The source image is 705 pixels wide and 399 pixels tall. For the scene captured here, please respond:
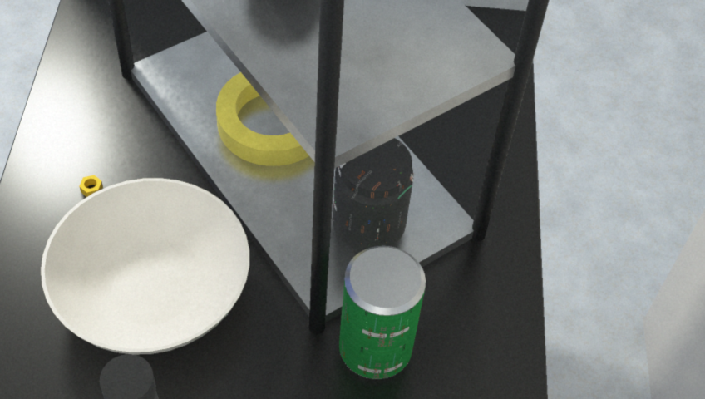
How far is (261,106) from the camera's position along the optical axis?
1101mm

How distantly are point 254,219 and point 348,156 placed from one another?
10.11 inches

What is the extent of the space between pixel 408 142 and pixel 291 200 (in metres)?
0.15

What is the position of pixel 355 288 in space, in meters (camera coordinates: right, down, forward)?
(0.002, 0.071, 0.851)

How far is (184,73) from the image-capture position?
112.2 cm

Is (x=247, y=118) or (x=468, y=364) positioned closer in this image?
(x=468, y=364)

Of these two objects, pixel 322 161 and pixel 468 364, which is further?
pixel 468 364

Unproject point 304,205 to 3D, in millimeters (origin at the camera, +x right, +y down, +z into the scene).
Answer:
(-46, 6, 1030)

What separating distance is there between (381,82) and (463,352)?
0.920ft

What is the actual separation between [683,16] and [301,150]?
145.6cm

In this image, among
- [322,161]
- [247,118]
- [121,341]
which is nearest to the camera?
[322,161]

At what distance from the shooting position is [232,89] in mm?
1081

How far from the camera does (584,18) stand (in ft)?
7.31

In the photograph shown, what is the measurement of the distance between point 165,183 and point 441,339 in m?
0.29

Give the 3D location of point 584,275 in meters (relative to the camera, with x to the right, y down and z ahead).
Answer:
(0.406, 0.133, 1.852)

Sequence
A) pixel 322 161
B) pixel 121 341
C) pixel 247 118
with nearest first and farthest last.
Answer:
pixel 322 161 < pixel 121 341 < pixel 247 118

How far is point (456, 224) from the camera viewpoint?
40.39 inches

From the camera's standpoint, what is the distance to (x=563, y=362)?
1751 millimetres

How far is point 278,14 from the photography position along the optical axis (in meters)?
0.85

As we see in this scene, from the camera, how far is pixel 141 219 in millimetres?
1002

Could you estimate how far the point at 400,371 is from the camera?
940 millimetres

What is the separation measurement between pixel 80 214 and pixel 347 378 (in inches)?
11.30
